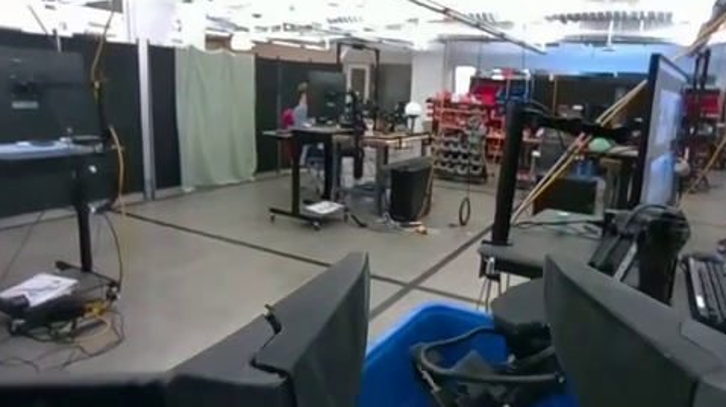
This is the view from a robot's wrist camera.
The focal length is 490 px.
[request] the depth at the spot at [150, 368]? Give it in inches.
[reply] 102.6in
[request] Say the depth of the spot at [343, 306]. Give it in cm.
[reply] 8.1cm
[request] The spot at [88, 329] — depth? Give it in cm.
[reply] 298.9cm
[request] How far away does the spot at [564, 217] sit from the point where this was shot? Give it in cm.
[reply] 154.4cm
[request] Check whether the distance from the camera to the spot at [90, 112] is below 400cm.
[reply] yes
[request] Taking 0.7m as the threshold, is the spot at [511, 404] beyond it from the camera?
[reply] no
